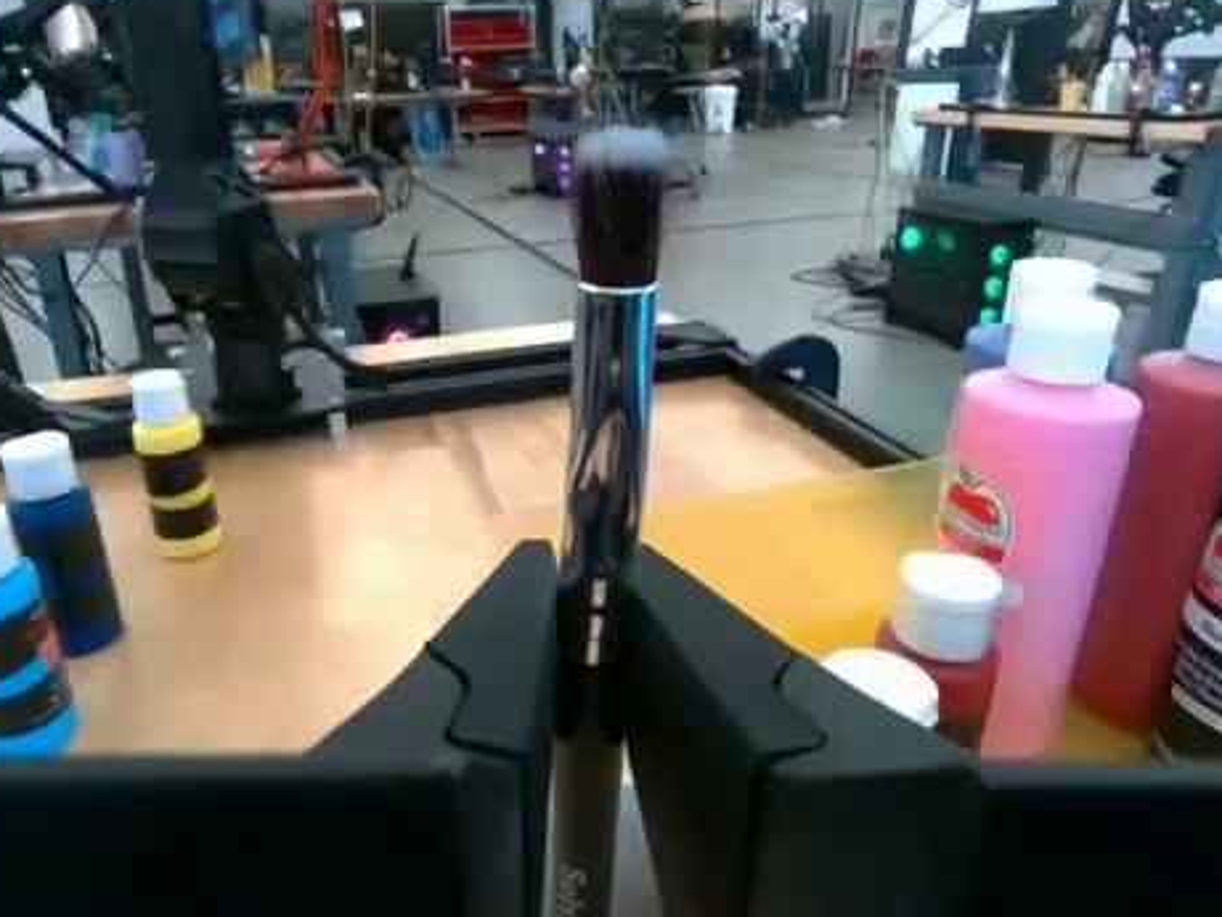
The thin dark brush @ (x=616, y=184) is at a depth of 77 millimetres.
